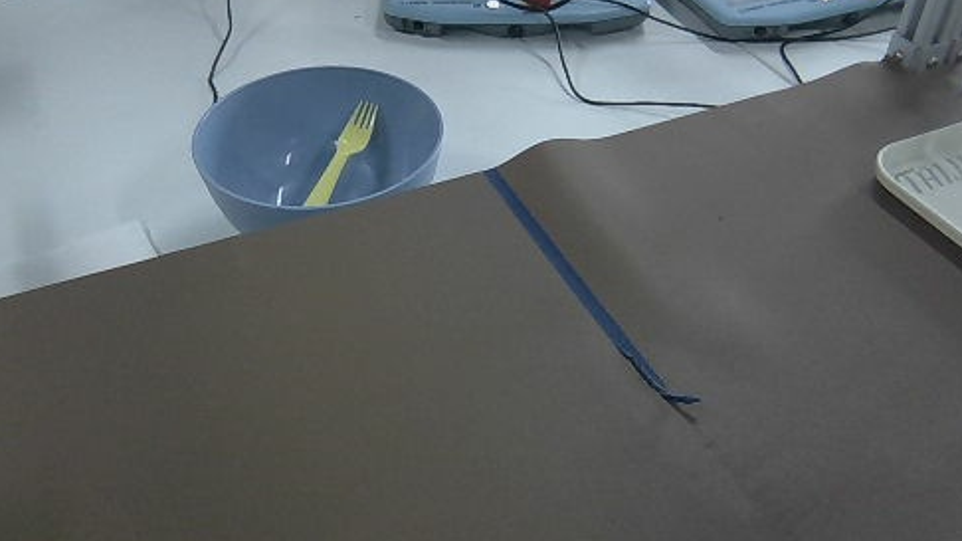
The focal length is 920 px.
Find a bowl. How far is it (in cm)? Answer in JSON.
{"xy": [264, 141], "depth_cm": 76.3}
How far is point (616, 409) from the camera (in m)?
0.503
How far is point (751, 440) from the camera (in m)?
0.486
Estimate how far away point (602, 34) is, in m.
1.007
